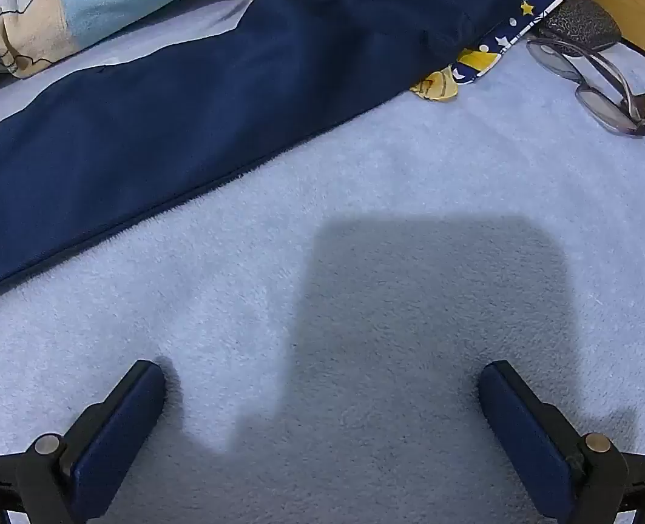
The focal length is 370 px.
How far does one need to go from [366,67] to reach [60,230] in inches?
6.72

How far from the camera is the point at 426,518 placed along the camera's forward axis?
7.8 centimetres

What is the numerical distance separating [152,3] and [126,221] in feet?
1.098

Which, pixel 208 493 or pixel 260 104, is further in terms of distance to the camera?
pixel 260 104

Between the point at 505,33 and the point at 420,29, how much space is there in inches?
2.76

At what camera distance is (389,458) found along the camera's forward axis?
8.9 cm

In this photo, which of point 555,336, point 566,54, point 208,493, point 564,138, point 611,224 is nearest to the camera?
point 208,493

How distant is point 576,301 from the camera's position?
0.373 ft

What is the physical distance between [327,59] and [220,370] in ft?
0.514

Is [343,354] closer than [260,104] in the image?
Yes

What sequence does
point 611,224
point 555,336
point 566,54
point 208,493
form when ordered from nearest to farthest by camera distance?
point 208,493 < point 555,336 < point 611,224 < point 566,54

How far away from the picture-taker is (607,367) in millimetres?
98

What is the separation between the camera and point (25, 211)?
0.131 metres

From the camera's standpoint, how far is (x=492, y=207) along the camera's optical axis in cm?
14.1

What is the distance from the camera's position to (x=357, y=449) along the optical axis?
0.090 metres

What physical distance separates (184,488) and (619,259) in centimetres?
17.9

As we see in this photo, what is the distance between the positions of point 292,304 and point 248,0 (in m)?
0.384

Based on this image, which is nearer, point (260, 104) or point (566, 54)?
point (260, 104)

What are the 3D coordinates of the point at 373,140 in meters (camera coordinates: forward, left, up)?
(0.166, -0.024, 0.056)

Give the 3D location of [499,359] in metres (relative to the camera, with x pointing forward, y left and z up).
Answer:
(0.104, -0.054, -0.030)

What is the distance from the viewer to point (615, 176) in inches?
5.85

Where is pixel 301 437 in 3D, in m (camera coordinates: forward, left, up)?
(0.092, 0.006, -0.047)

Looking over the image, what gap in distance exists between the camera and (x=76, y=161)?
14.5 centimetres
